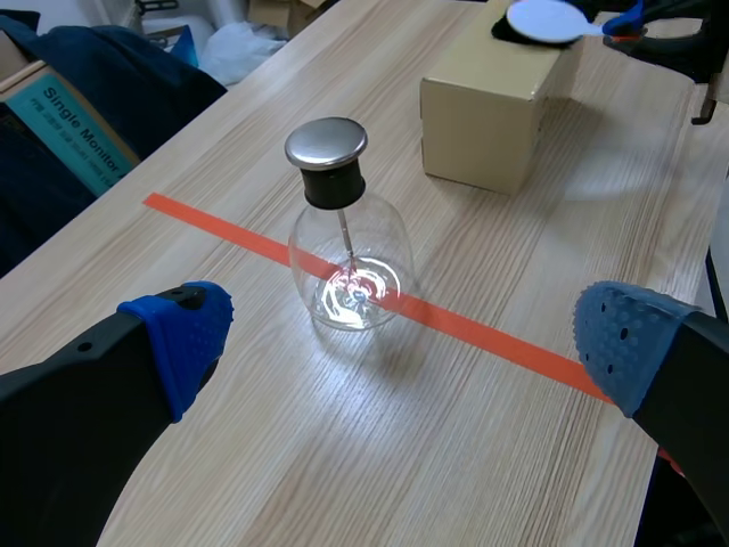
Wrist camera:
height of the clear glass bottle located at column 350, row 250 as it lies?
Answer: Approx. 15.6 cm
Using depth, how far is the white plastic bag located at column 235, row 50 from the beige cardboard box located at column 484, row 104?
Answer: Approx. 220.7 cm
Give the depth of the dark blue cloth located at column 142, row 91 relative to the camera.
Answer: Approx. 59.3 cm
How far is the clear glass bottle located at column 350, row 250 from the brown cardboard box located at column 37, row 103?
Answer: Approx. 46.6 cm
